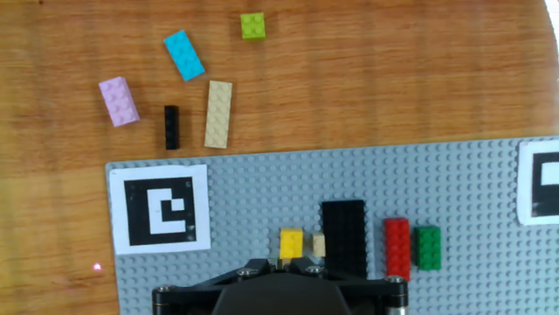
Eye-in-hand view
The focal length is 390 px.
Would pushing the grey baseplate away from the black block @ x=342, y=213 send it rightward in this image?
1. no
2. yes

2. yes

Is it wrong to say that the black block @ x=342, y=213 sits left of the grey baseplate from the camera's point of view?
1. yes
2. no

2. no

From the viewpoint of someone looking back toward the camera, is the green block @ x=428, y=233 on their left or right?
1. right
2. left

2. left

